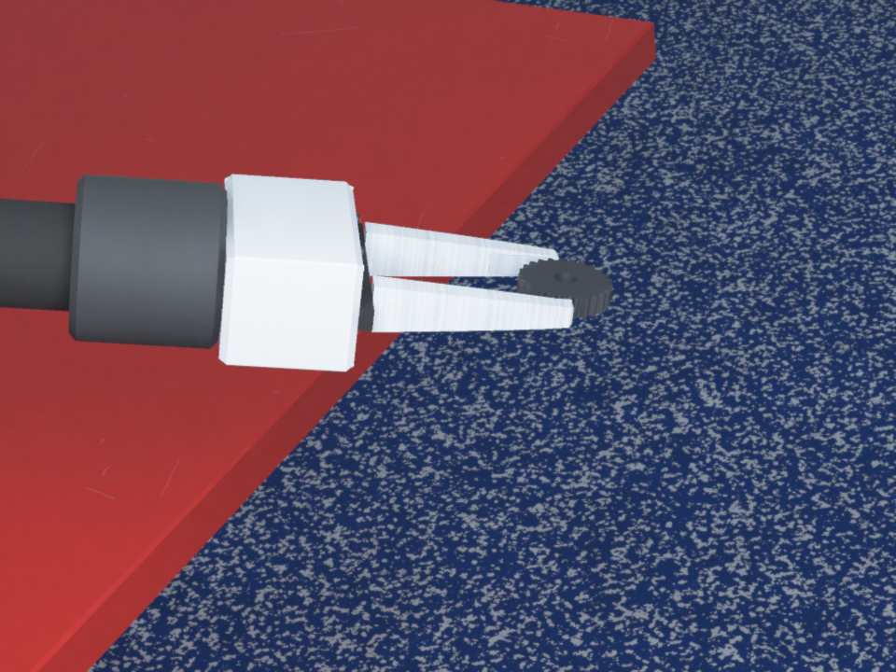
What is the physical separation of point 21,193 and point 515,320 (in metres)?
0.612

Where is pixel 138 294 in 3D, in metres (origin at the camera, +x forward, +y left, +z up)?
(1.056, 0.126, 0.017)

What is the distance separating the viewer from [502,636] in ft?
7.828

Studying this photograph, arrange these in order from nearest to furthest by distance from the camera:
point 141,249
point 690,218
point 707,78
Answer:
1. point 141,249
2. point 690,218
3. point 707,78

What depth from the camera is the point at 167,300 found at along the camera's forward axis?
105.9cm

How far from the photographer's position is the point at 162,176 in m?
1.615

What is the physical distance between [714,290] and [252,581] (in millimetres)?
677

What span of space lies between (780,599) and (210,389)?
110.7cm

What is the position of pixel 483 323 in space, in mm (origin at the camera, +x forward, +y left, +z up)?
(1080, -15, 5)

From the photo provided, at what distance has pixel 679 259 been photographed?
9.630 feet

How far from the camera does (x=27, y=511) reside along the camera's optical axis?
4.326ft

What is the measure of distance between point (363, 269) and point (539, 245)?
1.941 meters

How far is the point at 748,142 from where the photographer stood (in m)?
3.157

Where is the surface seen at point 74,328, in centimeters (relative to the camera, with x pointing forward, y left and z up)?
(106.7, 15.3, 0.3)

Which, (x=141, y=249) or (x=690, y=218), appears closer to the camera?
(x=141, y=249)

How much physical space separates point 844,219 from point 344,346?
1982 millimetres

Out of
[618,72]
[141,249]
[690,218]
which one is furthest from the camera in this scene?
[690,218]

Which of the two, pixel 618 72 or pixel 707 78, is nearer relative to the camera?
pixel 618 72

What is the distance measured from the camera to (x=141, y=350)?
4.733 feet

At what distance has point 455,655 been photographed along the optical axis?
7.767 feet

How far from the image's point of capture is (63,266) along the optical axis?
1062 mm

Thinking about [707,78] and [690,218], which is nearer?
[690,218]

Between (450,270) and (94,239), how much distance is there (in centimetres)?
16.2
